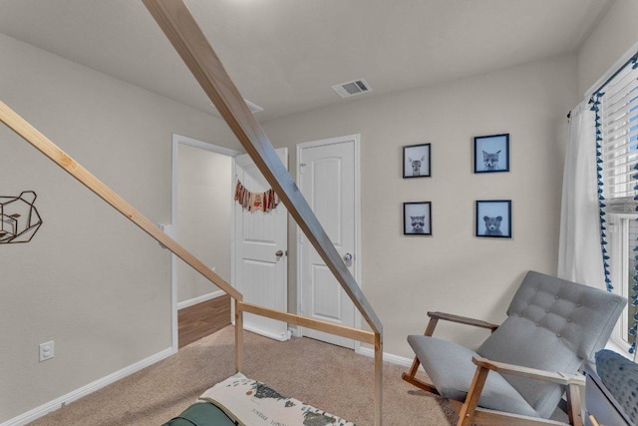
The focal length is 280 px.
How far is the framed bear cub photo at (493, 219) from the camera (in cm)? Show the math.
Edges: (493, 199), (493, 237)
Physical size: about 30.1 cm
Apparent size = 237 - 199 = 38 px
Distance = focal length * physical size / apparent size = 280 * 30.1 / 38 = 221.8 cm
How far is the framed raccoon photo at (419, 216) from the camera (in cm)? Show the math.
Edges: (417, 201), (417, 235)
Physical size: about 30.5 cm
Apparent size = 235 - 201 = 34 px
Distance = focal length * physical size / apparent size = 280 * 30.5 / 34 = 251.2 cm
